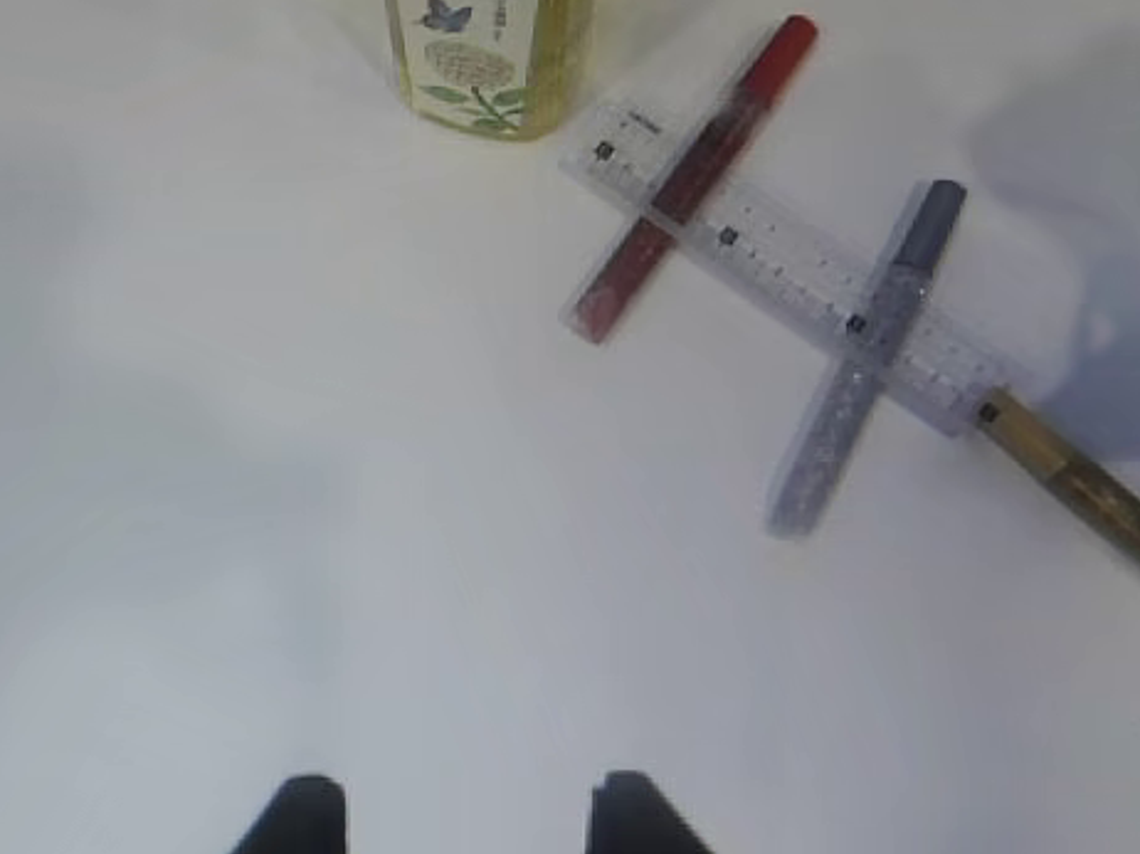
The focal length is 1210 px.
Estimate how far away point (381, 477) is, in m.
0.405
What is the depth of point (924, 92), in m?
0.415
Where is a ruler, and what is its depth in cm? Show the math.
Position in the image: (743, 235)
Edge pixels: (765, 310), (820, 231)
Apparent size = sqrt((820 - 765)^2 + (310 - 231)^2) = 96 px
Actual size ≈ 3.3 cm
Depth = focal length * actual size / apparent size = 1210 * 3.3 / 96 = 41.6 cm
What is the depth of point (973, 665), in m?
0.391
